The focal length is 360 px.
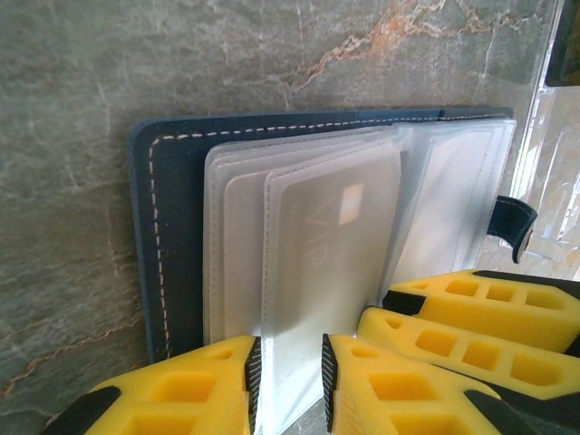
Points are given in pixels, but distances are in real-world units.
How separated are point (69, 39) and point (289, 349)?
9.2 centimetres

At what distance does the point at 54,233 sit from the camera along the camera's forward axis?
63 millimetres

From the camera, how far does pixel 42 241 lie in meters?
0.062

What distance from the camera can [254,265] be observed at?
0.287ft

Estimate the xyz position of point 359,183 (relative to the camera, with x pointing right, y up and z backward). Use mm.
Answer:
(22, 10, -106)

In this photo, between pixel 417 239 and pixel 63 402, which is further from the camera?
pixel 417 239

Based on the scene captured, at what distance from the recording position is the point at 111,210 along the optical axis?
6.8cm

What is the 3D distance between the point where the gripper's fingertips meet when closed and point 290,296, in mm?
14

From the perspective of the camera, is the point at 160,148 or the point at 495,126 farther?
the point at 495,126

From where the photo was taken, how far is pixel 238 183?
78 mm

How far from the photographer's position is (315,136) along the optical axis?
92mm

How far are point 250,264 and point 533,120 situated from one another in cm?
17.9

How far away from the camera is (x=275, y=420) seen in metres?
0.115

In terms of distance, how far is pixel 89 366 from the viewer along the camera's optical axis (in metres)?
0.077

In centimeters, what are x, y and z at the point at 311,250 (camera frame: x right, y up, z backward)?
(0.7, -0.9, -9.9)

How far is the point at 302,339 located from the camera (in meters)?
0.109

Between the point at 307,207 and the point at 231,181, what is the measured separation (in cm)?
2.4

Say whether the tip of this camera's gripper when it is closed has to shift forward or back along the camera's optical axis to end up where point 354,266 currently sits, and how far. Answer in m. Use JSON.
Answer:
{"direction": "forward", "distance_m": 0.022}

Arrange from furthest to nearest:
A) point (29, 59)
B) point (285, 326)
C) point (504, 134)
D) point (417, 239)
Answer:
point (504, 134), point (417, 239), point (285, 326), point (29, 59)

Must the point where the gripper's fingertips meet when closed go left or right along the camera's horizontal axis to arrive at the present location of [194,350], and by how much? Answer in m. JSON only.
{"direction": "left", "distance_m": 0.024}

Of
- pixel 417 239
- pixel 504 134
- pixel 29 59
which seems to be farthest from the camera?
pixel 504 134

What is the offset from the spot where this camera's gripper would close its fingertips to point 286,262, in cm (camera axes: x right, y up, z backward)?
(-0.1, 2.3, 0.0)

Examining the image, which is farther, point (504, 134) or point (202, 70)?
point (504, 134)

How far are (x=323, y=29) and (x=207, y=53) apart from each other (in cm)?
3.1

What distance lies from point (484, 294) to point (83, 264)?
121 mm

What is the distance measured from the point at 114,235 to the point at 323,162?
0.172 ft

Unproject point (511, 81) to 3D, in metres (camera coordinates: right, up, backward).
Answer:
(0.099, 0.060, -0.155)
